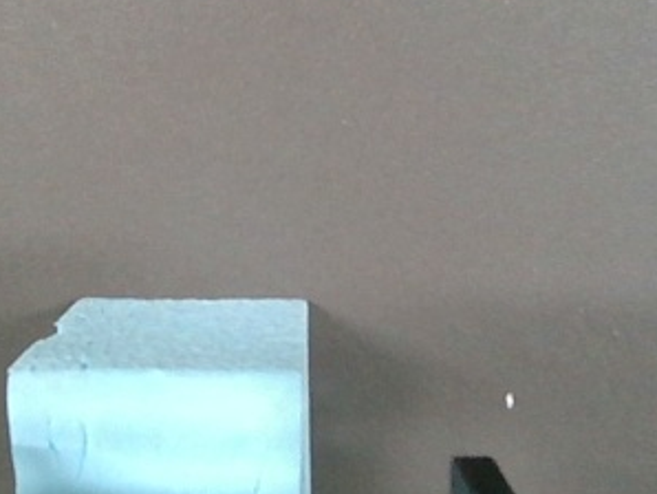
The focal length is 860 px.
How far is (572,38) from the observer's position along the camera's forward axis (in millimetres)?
212

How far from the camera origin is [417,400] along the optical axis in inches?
8.96

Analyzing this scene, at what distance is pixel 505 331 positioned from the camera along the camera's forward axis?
0.739ft

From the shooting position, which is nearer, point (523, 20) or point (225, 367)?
point (225, 367)

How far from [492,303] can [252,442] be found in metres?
0.084

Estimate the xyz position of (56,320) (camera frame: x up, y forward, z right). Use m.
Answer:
(-0.019, 0.220, -0.072)

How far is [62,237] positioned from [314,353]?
2.82 inches

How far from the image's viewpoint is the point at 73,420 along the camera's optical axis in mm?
163

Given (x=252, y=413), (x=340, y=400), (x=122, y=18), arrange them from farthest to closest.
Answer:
(x=340, y=400), (x=122, y=18), (x=252, y=413)

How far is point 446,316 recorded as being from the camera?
0.224 meters

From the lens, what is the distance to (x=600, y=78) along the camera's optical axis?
0.215m

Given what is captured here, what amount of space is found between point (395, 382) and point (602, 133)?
81 millimetres

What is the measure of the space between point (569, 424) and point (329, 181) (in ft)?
0.290

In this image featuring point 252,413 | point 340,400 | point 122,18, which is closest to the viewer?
point 252,413

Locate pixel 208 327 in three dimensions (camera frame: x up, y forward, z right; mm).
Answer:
(-18, 195, -28)

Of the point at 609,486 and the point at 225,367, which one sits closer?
the point at 225,367

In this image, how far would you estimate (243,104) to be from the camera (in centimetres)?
21.2

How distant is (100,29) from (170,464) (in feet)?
0.355

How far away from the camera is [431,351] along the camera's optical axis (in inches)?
8.87

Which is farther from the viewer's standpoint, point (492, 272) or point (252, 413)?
point (492, 272)

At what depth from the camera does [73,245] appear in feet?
0.710

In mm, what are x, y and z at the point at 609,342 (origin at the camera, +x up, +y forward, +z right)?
(-24, 227, 71)
